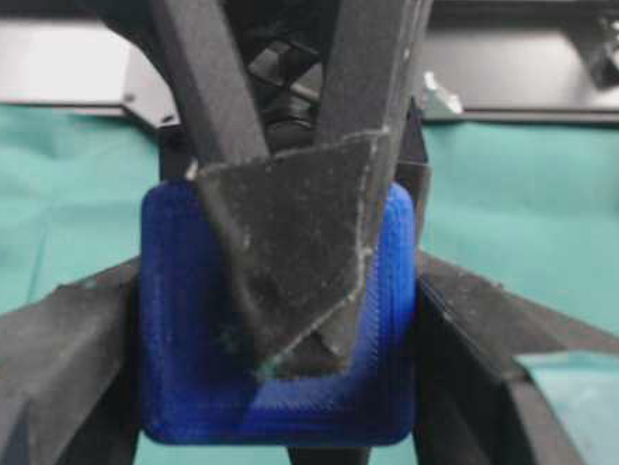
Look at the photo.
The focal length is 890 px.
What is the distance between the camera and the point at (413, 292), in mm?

143 millimetres

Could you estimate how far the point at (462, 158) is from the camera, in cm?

63.8 centimetres

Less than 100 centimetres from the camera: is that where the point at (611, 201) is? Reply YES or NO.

YES

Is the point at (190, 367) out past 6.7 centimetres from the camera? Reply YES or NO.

YES

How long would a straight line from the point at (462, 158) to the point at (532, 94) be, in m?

0.106 metres

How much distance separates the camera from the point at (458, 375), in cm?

12.4 centimetres

